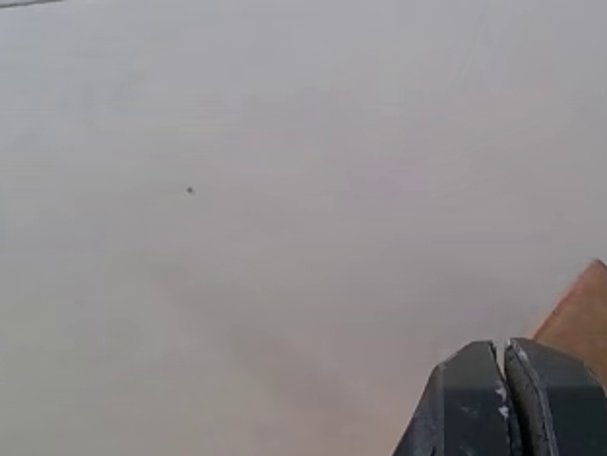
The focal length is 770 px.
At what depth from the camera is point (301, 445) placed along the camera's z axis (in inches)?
6.23

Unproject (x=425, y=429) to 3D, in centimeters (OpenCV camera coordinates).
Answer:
(1.2, 1.9, 7.2)

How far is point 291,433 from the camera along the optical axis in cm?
16.0

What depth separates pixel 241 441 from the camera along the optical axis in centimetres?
15.6

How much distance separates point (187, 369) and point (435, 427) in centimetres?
10.2

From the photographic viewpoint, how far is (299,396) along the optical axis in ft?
0.552

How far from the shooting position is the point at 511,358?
8.5cm

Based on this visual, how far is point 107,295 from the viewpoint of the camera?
17.5cm

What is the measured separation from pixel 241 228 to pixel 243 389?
0.051m

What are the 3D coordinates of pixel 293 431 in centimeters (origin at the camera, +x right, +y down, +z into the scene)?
(-0.2, 4.3, 16.1)

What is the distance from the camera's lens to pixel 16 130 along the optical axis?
0.203 m

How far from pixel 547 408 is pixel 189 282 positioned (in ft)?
0.412

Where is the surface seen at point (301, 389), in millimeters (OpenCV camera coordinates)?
(0, 36, 170)

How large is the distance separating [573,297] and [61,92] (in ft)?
0.494

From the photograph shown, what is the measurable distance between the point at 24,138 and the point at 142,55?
0.181ft

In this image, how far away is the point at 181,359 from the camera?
16.8cm

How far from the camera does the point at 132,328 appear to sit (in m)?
0.170
